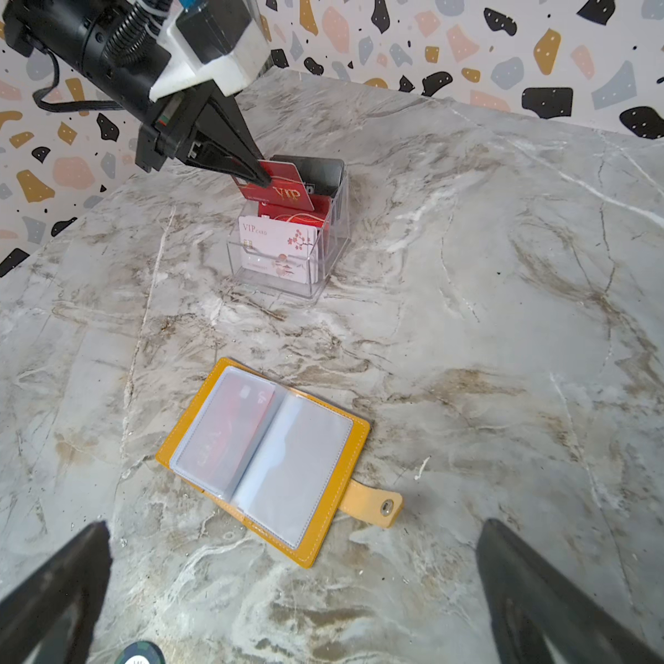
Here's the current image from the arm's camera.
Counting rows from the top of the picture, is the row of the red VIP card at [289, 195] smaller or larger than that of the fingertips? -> Smaller.
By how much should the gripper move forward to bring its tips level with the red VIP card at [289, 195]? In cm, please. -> 31.7
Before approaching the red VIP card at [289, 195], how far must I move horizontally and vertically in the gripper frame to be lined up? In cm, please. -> left by 0.1, up by 3.2
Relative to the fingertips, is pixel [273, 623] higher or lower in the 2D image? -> Lower.
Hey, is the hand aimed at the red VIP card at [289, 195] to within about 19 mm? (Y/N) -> N.
